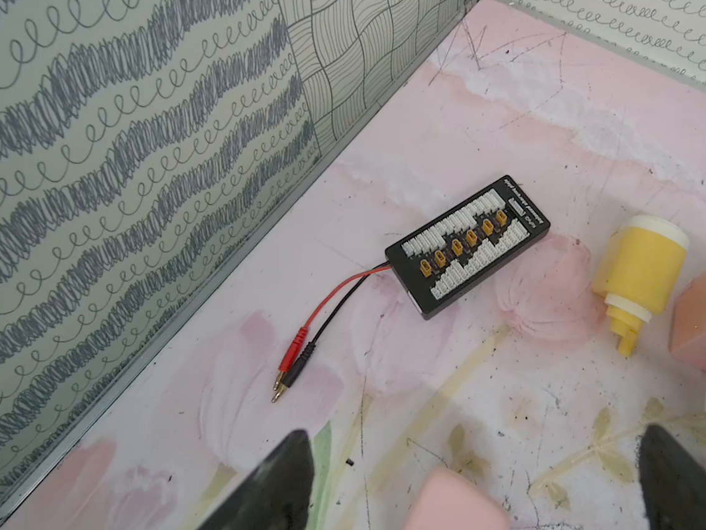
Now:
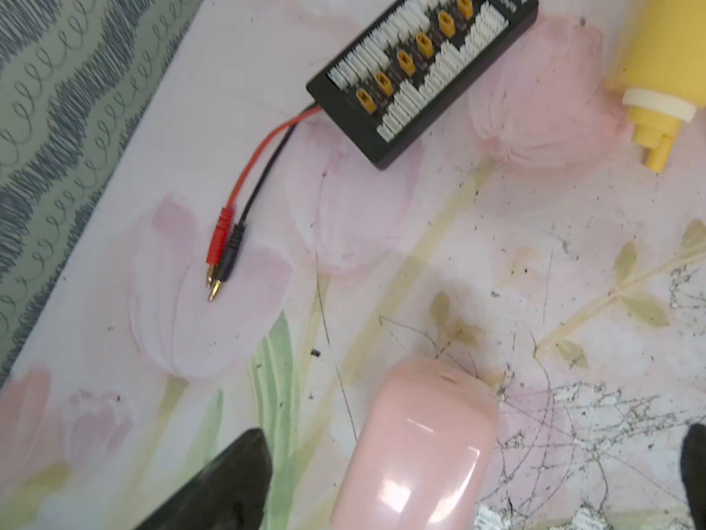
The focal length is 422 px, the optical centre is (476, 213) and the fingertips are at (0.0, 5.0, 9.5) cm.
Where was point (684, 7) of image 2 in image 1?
[641, 252]
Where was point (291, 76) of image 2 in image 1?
[369, 240]
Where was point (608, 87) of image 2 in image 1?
[593, 289]
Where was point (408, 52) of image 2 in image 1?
[459, 241]
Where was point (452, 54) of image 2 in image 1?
[489, 247]
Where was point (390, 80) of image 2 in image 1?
[444, 257]
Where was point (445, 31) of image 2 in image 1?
[486, 231]
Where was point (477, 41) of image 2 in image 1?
[507, 242]
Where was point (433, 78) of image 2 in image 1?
[475, 261]
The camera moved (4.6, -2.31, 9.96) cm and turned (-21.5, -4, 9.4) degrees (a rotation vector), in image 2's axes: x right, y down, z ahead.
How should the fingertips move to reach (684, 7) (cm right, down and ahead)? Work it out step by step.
Same point in image 1: (641, 252)
Lens distortion: small, but non-square pixels can throw off triangulation
Depth ~ 18.6 cm
Right of the camera ~ 9.2 cm
Down from the camera ~ -8.5 cm
From the fingertips = (right, down, depth) - fingertips = (9.2, -8.5, 18.6) - (0.0, 5.0, 9.5) = (9.2, -13.5, 9.1) cm
Would closing now pinch that exact spot? no
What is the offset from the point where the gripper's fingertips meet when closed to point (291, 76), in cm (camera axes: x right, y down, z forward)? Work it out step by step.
Same point in image 1: (369, 240)
Lens distortion: small
Corrected for the turn = (369, 240) rotated by (21.5, 4, -9.4) degrees = (389, 94)
Shift in x = 389 - 291 = 98 px
Pixels from centre = 389 - 476 = -87 px
Depth = (focal length * move right - pixels from centre * move ahead) / shift = (422 * 4.6 - (-87) * 9.96) / 98 = (1941.2 - (-866.52)) / 98 = 2807.72 / 98 = 28.7 cm
Right of the camera ~ -12.6 cm
Down from the camera ~ -8.7 cm
From the fingertips = (right, down, depth) - fingertips = (-12.6, -8.7, 28.7) - (0.0, 5.0, 9.5) = (-12.6, -13.7, 19.2) cm
Would closing now pinch that exact spot? no
